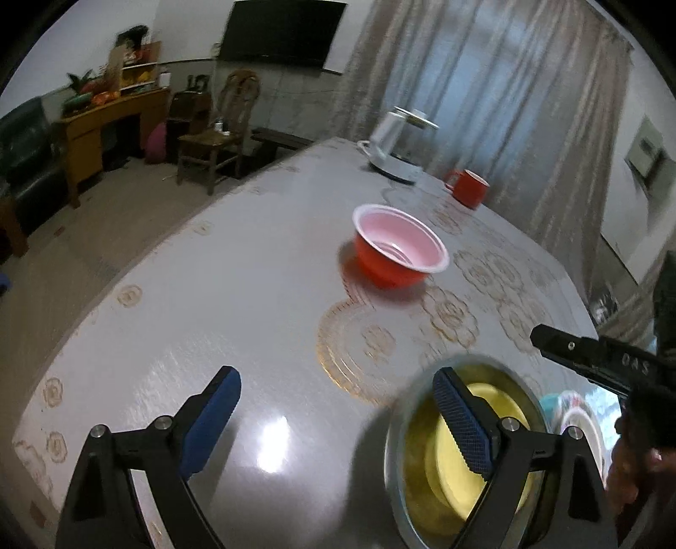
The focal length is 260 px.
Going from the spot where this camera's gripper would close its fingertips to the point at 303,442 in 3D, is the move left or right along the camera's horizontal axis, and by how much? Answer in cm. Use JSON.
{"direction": "left", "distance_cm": 2.3}

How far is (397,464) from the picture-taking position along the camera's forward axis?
0.116m

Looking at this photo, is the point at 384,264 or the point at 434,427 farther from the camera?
the point at 384,264

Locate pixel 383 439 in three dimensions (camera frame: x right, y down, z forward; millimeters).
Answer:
(36, 111, 176)

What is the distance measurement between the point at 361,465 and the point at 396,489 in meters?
0.058

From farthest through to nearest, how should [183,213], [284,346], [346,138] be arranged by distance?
[346,138] → [183,213] → [284,346]

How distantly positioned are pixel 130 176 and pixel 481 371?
2.596 meters

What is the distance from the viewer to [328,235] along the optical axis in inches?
12.90

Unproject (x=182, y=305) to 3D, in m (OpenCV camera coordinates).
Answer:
(-0.135, 0.009, 0.199)

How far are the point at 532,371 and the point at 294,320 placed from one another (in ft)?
1.077

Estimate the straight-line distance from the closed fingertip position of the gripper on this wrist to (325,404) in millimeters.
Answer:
72

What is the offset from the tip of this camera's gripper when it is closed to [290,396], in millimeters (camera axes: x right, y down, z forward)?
(-34, 41, 49)

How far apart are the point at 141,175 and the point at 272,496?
2519 millimetres

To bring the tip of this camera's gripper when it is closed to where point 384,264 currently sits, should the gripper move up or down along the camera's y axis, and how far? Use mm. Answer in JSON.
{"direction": "up", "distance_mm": 65}

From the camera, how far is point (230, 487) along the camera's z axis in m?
0.123

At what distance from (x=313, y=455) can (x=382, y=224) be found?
0.272 meters

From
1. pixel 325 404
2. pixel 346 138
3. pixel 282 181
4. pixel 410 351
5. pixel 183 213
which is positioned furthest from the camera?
pixel 346 138

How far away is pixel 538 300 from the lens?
0.423 m

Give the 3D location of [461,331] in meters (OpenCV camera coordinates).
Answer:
(0.149, 0.044, 0.284)

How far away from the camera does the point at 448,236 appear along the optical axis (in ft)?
1.469

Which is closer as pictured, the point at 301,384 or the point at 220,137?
the point at 301,384

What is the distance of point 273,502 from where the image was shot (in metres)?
0.124

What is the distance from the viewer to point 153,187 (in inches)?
60.78

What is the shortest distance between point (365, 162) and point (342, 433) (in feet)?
2.007

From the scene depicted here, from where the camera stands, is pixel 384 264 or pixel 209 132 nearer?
pixel 384 264

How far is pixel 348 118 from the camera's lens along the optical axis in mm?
1506

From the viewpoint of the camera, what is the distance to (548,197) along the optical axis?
4.118 ft
